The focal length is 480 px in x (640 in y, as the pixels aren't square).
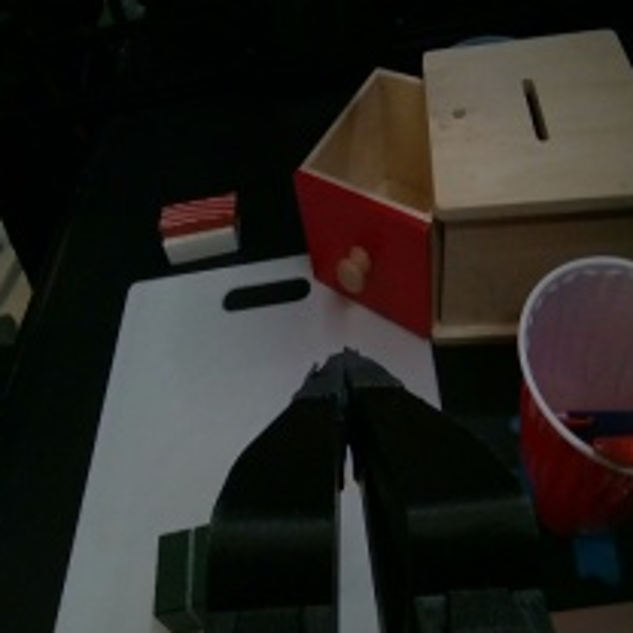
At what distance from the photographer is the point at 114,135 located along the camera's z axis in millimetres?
609

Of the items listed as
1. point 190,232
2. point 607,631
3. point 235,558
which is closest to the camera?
point 235,558

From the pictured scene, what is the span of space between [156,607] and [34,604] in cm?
11.6

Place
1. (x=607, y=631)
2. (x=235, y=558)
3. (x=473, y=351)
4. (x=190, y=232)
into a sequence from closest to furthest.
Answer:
1. (x=235, y=558)
2. (x=607, y=631)
3. (x=473, y=351)
4. (x=190, y=232)

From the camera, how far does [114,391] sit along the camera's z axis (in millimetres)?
395

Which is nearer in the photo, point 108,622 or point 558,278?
point 558,278

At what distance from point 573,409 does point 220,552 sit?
0.289m

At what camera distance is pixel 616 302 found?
0.257 metres

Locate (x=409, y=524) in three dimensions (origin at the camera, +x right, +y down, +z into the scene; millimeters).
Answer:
(14, 24, 73)

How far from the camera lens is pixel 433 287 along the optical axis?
33.1 cm

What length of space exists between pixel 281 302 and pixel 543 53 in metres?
0.249

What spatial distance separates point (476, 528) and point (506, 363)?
29.9 cm

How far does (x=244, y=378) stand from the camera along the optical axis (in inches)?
14.92

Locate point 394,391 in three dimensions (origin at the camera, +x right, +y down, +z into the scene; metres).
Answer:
(0.018, 0.013, 0.111)

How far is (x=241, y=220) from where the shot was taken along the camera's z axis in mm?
480

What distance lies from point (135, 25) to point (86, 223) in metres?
0.287

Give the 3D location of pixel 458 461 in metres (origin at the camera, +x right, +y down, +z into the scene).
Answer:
(0.024, 0.019, 0.082)

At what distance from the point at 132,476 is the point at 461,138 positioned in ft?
0.965

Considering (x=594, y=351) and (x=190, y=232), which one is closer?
(x=594, y=351)

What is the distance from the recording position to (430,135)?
323 millimetres

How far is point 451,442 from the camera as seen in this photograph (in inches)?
3.45

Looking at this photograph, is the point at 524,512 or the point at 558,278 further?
the point at 558,278

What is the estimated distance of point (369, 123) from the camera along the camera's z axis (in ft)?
1.327
